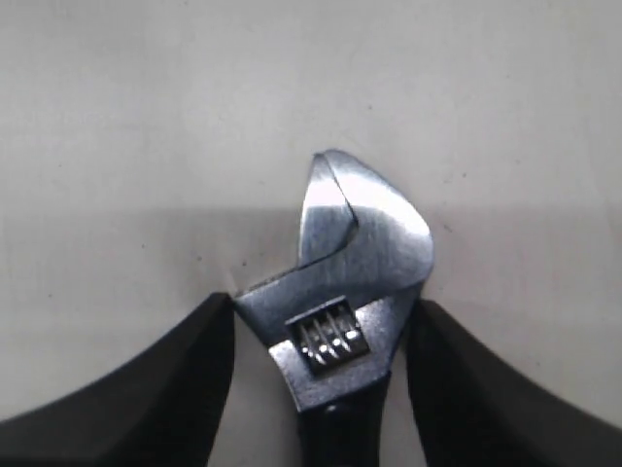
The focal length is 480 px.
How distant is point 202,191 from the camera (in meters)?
0.122

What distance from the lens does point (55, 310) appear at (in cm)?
12.4

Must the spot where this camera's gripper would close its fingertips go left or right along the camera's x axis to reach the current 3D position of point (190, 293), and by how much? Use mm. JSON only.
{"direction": "left", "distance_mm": 32}

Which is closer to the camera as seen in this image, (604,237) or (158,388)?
(158,388)

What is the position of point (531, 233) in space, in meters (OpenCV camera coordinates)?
(0.056, 0.005, 0.123)

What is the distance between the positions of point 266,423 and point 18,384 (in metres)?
0.065

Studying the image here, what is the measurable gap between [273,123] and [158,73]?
0.031 metres

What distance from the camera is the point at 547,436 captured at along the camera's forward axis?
63mm

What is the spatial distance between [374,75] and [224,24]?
3.9cm

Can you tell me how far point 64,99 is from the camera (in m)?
0.121

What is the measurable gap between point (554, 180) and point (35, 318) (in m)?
0.137

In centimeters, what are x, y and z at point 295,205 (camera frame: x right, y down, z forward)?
(-0.4, -0.2, 12.4)

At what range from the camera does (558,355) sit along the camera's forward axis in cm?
12.5

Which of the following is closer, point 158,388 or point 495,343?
point 158,388

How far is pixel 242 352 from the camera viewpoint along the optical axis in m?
0.125

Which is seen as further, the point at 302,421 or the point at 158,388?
the point at 302,421

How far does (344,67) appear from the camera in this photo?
0.394 ft

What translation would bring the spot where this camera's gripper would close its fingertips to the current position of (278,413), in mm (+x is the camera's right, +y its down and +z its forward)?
(-10, 18, 5)

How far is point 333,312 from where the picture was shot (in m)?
0.120

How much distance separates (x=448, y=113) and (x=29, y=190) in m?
0.107

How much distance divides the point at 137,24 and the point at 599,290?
134mm

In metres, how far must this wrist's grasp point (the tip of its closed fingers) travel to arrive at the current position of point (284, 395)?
0.017

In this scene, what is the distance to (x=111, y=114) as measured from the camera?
12.1 cm

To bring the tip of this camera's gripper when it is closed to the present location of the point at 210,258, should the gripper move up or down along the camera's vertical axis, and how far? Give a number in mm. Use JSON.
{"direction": "up", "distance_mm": 22}

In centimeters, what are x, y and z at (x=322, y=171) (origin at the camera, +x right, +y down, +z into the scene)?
(0.3, -1.1, 12.2)
